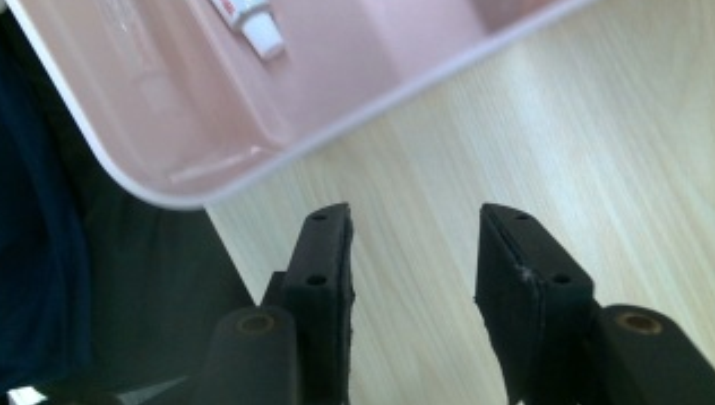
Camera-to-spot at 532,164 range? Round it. 25 centimeters from the camera.
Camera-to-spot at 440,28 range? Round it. 24 centimeters from the camera.
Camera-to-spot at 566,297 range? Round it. 7 centimeters from the camera.
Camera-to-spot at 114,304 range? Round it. 34 centimeters from the camera.
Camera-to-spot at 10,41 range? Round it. 31 centimeters from the camera.
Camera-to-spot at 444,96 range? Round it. 25 centimeters from the camera.
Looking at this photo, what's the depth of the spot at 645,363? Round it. About 6 centimeters from the camera.
